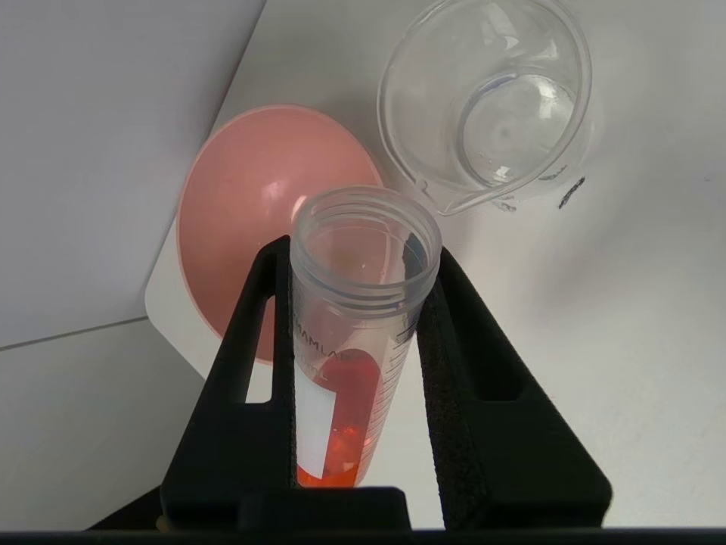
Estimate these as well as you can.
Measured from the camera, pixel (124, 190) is 34.8 cm away.
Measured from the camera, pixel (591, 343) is 28.8 cm away.
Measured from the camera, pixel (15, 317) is 33.2 cm away.
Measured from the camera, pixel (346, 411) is 13.0 cm away.
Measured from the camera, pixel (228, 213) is 32.7 cm away.
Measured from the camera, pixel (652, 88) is 26.4 cm away.
